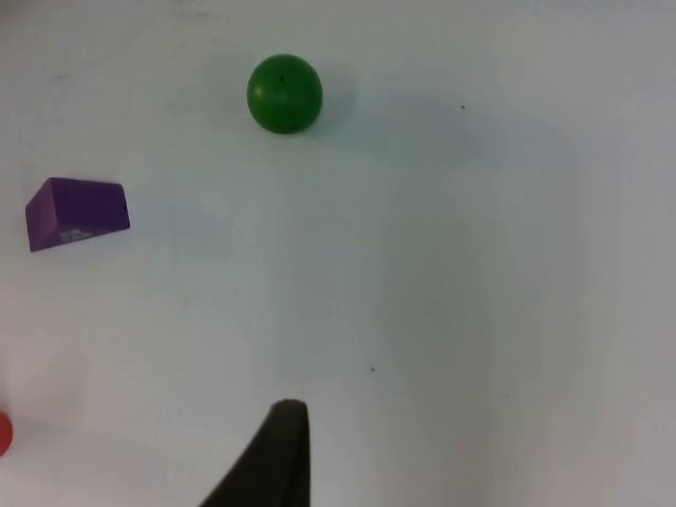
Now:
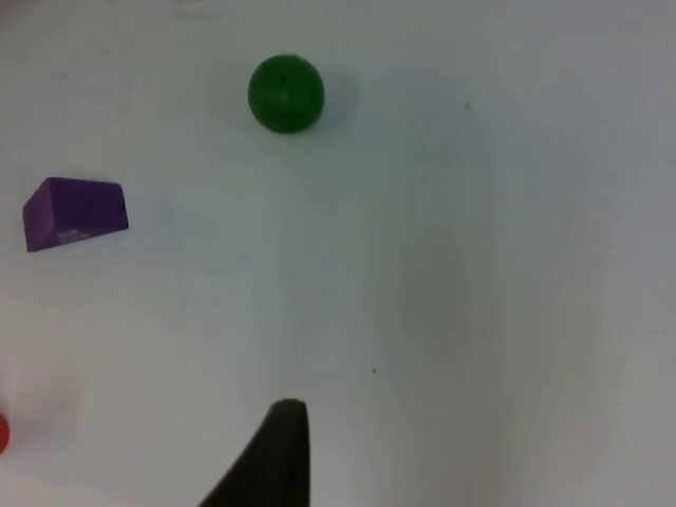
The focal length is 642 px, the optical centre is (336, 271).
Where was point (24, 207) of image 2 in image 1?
[27, 207]
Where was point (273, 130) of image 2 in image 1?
[271, 130]
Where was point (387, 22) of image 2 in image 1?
[385, 23]
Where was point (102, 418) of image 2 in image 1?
[104, 416]
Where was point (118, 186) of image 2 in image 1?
[120, 186]
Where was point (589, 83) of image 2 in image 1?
[586, 84]
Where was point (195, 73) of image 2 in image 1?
[196, 74]
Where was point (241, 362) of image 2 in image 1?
[240, 360]
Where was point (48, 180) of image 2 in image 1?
[50, 180]
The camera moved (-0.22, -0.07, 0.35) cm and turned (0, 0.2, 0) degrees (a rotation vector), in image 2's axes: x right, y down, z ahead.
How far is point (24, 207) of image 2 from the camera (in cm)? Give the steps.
Match in image 1: (27, 207)
Lens distortion: small
Without the rotation = (27, 207) rotated by (0, -0.2, 0) degrees = (24, 207)
Shift in x = 24 - 24 = 0 px, too small to triangulate
Depth: about 38.0 cm
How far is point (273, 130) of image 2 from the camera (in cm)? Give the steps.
Match in image 1: (271, 130)
Lens distortion: small
Without the rotation = (271, 130) rotated by (0, -0.2, 0) degrees = (269, 130)
Shift in x = 269 - 273 = -4 px, too small to triangulate
Depth: about 37.6 cm
